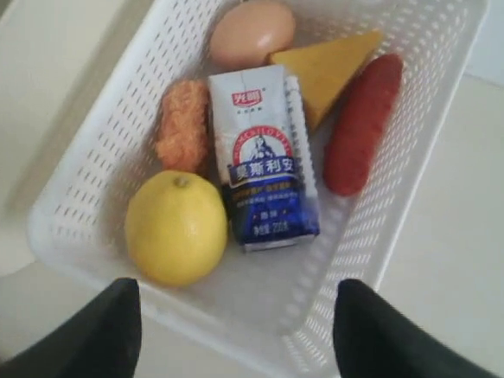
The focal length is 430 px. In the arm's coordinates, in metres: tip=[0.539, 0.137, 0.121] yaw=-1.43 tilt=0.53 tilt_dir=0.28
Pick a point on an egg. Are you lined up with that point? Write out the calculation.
Egg: pixel (258, 29)
Spot straight below the gripper: (251, 286)
Offset right in the image ≈ 0.003 m
Offset up in the image ≈ 0.151 m
Image right, in the arm's axes = (cos(yaw), sin(yaw)) = (cos(-1.43), sin(-1.43)) = (0.140, -0.990)
Image up, in the arm's axes = (-sin(yaw), cos(yaw)) = (0.990, 0.140)
Move = offset right × image right + offset up × image up = 0.003 × (0.140, -0.990) + 0.151 × (0.990, 0.140) = (0.150, 0.018) m
New position = tip + move = (0.539, 0.137) + (0.150, 0.018) = (0.689, 0.155) m
Length of the move = √(0.150² + 0.018²) = 0.151 m
Lined up (within 0.02 m)? 0.151 ≥ 0.02, so no
